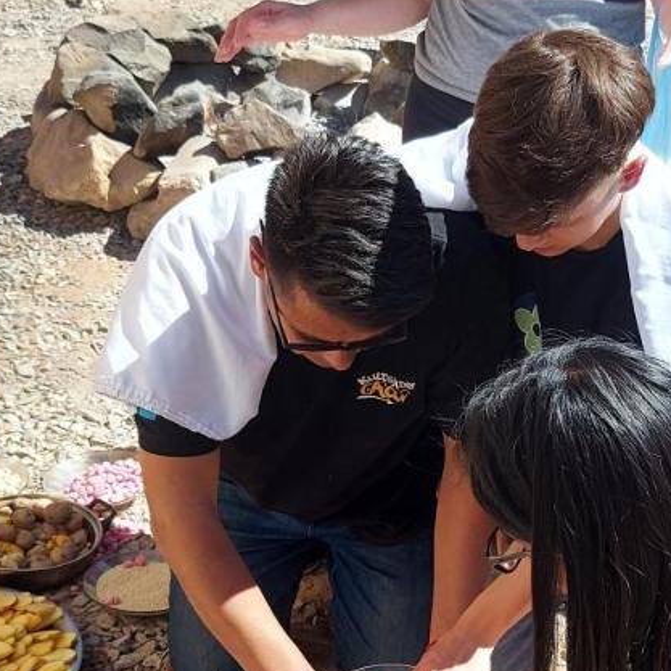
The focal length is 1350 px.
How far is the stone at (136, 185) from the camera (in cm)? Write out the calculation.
Edges: (134, 153), (105, 211)
Actual size ≈ 29.3 cm
Size in pixels = sqrt((134 - 105)^2 + (211 - 153)^2) = 65 px
Distance from the camera = focal length * actual size / size in pixels = 1350 * 29.3 / 65 = 608.5 cm
